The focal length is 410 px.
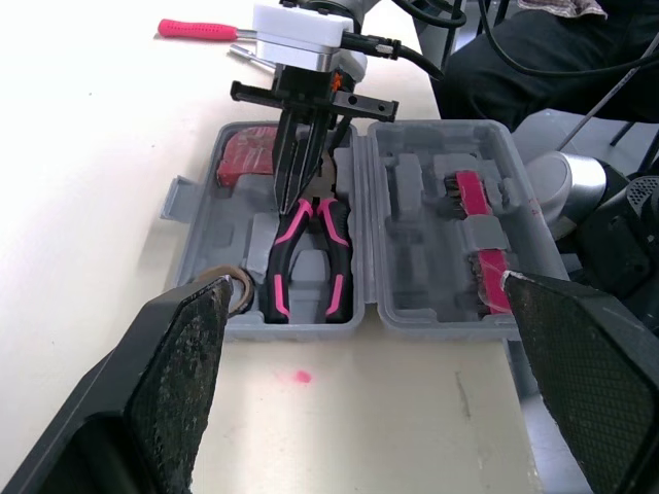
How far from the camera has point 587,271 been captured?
0.375 m

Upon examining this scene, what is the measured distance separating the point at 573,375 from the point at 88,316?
10.69 inches

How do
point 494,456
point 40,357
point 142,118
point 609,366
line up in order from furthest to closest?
point 142,118, point 40,357, point 494,456, point 609,366

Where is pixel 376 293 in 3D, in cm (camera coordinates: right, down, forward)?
(2.6, 2.7, 24.0)

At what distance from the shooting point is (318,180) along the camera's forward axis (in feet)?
1.007

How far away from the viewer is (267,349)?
0.241 m

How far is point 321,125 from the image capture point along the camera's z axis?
26.8 centimetres

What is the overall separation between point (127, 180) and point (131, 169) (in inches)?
0.53

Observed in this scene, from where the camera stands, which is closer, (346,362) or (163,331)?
(163,331)

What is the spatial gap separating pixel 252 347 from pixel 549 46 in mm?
911

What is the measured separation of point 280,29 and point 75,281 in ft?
0.696

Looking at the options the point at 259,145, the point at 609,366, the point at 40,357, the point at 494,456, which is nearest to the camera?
the point at 609,366

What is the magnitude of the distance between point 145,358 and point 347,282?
0.192 meters

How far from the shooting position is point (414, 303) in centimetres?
24.6

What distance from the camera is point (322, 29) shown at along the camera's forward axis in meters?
0.195

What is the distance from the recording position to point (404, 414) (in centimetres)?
21.7

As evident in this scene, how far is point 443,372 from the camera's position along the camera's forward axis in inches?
9.05

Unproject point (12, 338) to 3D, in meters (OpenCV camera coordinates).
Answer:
(-0.198, 0.056, 0.249)

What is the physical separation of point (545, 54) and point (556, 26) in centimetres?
7.6

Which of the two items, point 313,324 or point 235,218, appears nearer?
point 313,324

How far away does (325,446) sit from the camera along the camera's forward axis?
0.209 metres

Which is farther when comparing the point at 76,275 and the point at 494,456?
the point at 76,275

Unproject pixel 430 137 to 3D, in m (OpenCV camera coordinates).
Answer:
(0.082, -0.092, 0.338)
